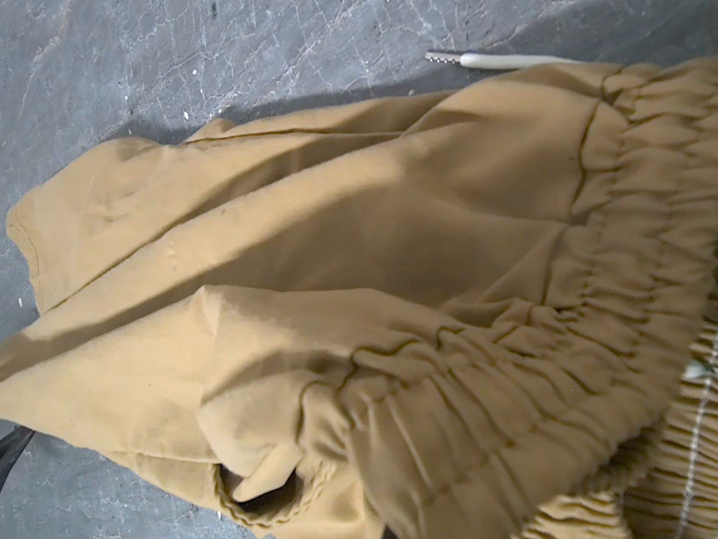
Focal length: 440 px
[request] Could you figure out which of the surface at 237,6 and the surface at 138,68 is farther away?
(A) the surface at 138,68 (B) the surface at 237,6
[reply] A
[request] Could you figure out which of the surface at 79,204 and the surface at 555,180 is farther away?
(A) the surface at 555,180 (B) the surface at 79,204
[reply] B
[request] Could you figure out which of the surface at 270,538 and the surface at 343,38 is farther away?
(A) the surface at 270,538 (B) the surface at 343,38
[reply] A
